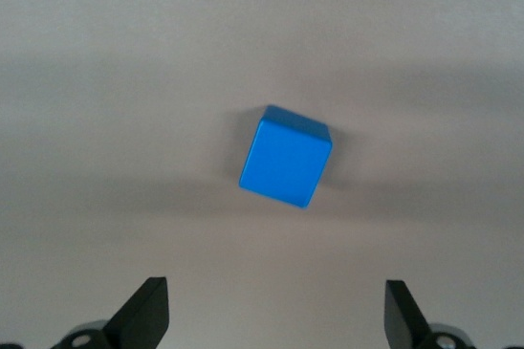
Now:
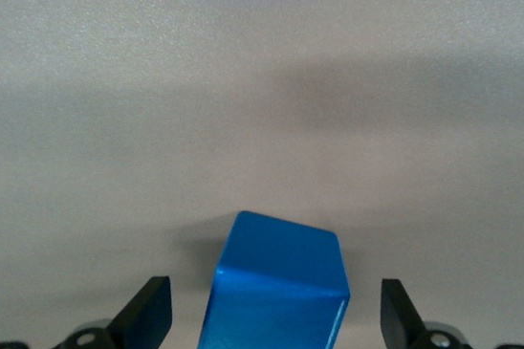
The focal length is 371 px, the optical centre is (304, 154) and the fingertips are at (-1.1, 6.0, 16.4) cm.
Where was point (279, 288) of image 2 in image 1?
[293, 134]
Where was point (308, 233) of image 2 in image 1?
[311, 121]
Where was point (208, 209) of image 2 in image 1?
[248, 101]
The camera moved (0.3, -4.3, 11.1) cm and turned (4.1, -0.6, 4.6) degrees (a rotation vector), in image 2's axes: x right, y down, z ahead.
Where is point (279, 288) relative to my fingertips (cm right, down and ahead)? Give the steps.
Match in image 1: (293, 134)
Lens distortion: small
With the camera's turn undone = (293, 134) rotated by (-4.1, 0.6, -4.6) degrees = (296, 161)
Disparity in y = 161 - 288 = -127 px
Pixels from centre = 161 - 154 = 7 px
Depth = (focal length * move down - pixels from centre * move ahead) / disparity = (371 * (-4.3) - 7 * 11.1) / (-127) = (-1595.3 - 77.7) / (-127) = -1673 / (-127) = 13.2 cm
Right of the camera = (x - centre x) * depth / focal length = (279 - 304) * 13.2 / 371 = -0.9 cm
Down from the camera = (y - centre y) * depth / focal length = (288 - 154) * 13.2 / 371 = 4.8 cm
From the fingertips = (right, down, depth) - fingertips = (-0.9, 4.8, 13.2) - (-1.1, 6.0, 16.4) = (0.2, -1.2, -3.2) cm
If I closed now, would that point be between the fingertips? maybe
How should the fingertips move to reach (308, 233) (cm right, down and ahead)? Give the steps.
Match in image 1: (311, 121)
Lens distortion: small
With the camera's turn undone = (311, 121) rotated by (-4.1, 0.6, -4.6) degrees = (313, 147)
Disparity in y = 147 - 233 = -86 px
Pixels from centre = 147 - 154 = -7 px
Depth = (focal length * move down - pixels from centre * move ahead) / disparity = (371 * (-4.3) - (-7) * 11.1) / (-86) = (-1595.3 - (-77.7)) / (-86) = -1517.6 / (-86) = 17.6 cm
Right of the camera = (x - centre x) * depth / focal length = (308 - 304) * 17.6 / 371 = 0.2 cm
Down from the camera = (y - centre y) * depth / focal length = (233 - 154) * 17.6 / 371 = 3.7 cm
From the fingertips = (right, down, depth) - fingertips = (0.2, 3.7, 17.6) - (-1.1, 6.0, 16.4) = (1.3, -2.3, 1.2) cm
If I closed now, would that point be between the fingertips? no
